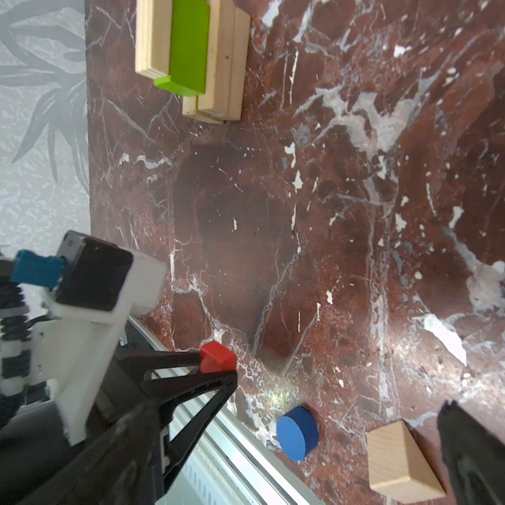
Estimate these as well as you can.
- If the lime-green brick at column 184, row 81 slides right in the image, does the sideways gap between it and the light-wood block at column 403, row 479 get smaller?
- Yes
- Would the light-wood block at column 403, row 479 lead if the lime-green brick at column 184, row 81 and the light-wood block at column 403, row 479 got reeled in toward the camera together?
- Yes
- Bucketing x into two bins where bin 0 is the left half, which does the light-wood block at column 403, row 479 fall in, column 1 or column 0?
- Column 1
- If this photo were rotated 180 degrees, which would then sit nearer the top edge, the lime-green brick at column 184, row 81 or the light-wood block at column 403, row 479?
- The light-wood block
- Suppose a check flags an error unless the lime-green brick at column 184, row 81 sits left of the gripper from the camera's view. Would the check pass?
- Yes
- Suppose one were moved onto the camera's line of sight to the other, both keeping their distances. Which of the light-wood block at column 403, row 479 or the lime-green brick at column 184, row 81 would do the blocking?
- The light-wood block
